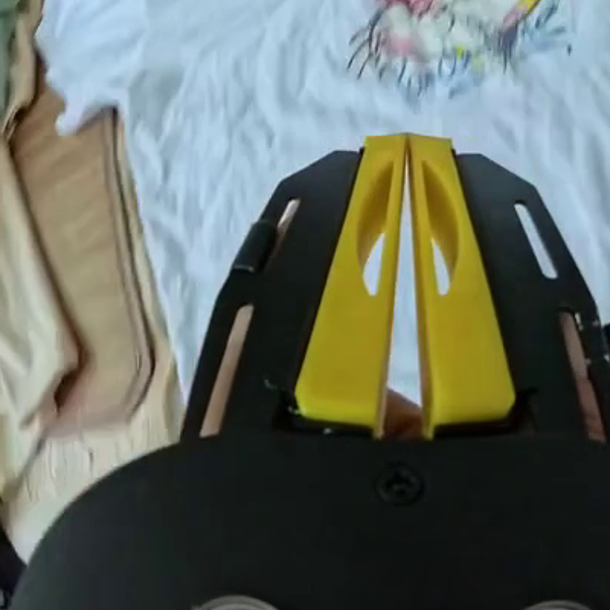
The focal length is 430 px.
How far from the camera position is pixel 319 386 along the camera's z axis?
72 mm

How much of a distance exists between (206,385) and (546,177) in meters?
0.283

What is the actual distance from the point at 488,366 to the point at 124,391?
1.260ft

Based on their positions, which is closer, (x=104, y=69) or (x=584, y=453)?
(x=584, y=453)

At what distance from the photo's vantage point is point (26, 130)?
0.478 metres

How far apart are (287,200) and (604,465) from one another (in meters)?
0.081

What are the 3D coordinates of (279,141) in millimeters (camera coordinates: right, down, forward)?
(-24, -133, 342)

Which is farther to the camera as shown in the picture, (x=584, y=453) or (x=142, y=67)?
(x=142, y=67)

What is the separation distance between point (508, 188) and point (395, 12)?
309mm

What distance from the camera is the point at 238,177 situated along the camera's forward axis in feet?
1.164

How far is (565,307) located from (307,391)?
0.159 ft

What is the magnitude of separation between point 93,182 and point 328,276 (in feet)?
1.389

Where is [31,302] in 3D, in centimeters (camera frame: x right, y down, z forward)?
(-29.7, 1.9, 43.8)

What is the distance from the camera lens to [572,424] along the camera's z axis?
6.0 centimetres

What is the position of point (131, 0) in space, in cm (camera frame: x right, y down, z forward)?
(-21.5, -31.5, 38.8)

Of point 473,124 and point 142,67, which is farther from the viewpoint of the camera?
point 142,67

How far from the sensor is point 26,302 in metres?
0.442

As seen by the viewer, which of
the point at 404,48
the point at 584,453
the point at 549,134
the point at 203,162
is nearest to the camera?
the point at 584,453

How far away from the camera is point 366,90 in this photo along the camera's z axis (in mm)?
316

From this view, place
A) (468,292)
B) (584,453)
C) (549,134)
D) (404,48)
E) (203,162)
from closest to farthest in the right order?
1. (584,453)
2. (468,292)
3. (549,134)
4. (404,48)
5. (203,162)

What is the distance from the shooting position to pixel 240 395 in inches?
2.88

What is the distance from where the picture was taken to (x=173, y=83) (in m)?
0.378

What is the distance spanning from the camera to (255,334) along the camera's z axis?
0.079 meters
